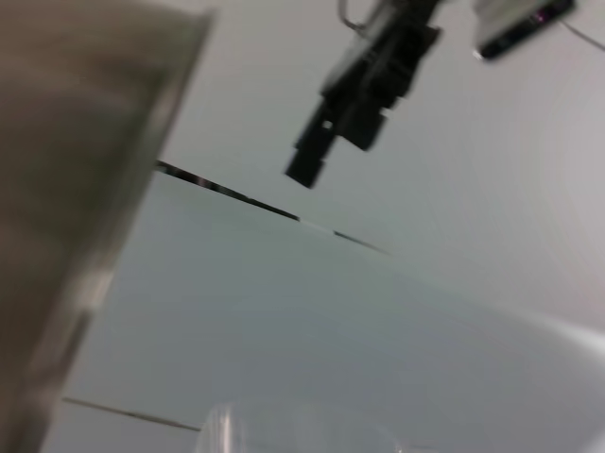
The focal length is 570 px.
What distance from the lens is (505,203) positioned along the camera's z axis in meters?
0.851

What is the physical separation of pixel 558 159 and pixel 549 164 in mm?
13

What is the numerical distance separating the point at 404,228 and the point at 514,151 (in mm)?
196

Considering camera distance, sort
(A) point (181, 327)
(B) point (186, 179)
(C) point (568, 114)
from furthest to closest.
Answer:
(B) point (186, 179), (C) point (568, 114), (A) point (181, 327)

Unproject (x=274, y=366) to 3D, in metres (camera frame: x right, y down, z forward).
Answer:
(-0.039, 0.161, 0.662)

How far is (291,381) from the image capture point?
2.147 ft

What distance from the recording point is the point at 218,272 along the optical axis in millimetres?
745

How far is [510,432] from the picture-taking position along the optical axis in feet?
2.376

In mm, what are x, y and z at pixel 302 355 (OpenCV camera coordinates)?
(-8, 154, 689)

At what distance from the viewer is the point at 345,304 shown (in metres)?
0.789

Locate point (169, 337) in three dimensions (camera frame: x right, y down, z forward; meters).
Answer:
(-0.155, 0.122, 0.640)

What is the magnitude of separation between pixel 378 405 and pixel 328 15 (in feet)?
1.544

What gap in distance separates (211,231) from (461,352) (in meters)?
0.389

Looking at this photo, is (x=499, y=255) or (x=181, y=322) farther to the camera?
(x=499, y=255)

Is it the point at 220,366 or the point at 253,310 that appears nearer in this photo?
the point at 220,366

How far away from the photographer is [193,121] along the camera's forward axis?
0.787 m

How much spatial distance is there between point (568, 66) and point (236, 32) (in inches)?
16.39

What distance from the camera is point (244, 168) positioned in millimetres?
831

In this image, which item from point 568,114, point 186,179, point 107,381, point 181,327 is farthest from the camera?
point 186,179

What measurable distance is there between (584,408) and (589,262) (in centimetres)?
23.1

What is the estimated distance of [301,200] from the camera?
862 millimetres

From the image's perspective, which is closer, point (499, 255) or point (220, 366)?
point (220, 366)

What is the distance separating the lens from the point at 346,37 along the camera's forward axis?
711mm
